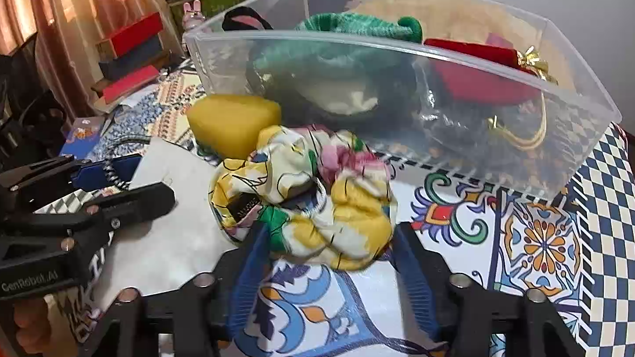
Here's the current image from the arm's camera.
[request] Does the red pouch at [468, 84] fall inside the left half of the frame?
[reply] no
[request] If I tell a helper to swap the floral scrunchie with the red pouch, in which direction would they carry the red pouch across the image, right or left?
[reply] left
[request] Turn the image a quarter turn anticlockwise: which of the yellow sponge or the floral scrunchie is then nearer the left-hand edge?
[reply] the yellow sponge
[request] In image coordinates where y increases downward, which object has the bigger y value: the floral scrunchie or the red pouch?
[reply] the floral scrunchie
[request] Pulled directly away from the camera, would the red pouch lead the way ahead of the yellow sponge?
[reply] no
